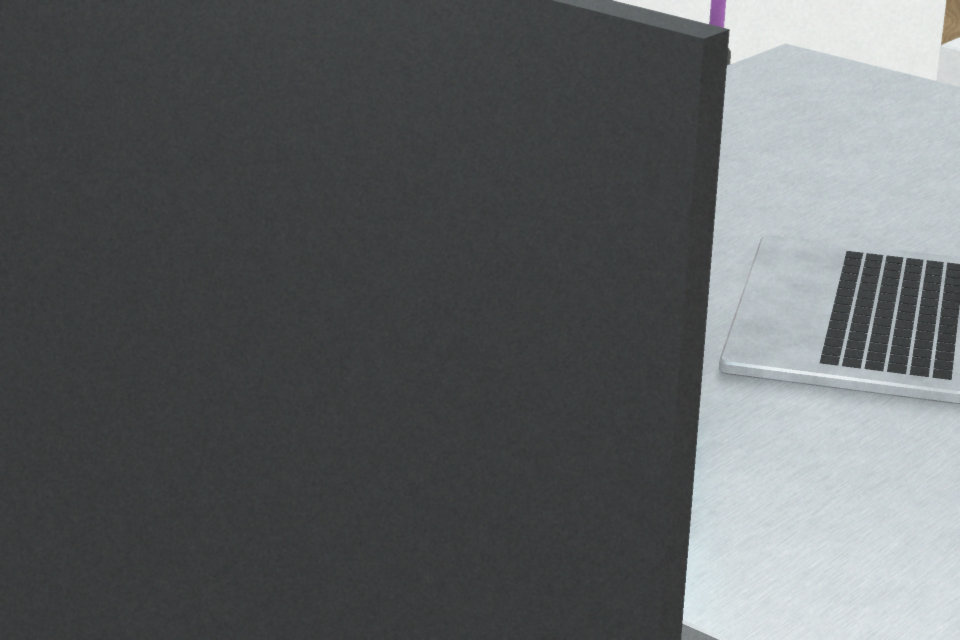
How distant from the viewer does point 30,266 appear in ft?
4.302

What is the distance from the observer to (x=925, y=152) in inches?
94.89

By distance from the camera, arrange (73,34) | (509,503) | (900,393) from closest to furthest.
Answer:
(509,503) < (73,34) < (900,393)

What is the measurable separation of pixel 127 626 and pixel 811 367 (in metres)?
0.726

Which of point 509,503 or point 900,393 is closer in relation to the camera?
point 509,503

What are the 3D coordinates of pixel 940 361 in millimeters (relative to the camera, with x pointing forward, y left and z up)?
(1880, -394, -36)

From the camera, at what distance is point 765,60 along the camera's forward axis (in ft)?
8.870

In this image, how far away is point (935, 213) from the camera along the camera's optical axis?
224.0 centimetres

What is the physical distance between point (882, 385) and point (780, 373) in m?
0.086

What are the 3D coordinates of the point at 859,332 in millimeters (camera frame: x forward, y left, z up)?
(1933, -334, -11)

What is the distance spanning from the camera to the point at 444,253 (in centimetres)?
108.4

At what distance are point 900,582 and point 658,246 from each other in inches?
25.60

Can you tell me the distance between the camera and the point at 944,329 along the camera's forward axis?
1942 mm

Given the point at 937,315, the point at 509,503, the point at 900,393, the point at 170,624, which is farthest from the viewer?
the point at 937,315

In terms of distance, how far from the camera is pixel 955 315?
1971 millimetres

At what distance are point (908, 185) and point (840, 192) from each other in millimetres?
81

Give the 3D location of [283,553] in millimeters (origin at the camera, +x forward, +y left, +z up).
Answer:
(1236, 111, -132)

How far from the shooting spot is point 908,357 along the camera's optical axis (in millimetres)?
1886

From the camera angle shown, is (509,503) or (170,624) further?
(170,624)

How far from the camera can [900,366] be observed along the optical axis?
6.130ft

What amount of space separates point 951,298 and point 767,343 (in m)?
0.211

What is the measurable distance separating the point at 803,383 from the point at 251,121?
2.721ft
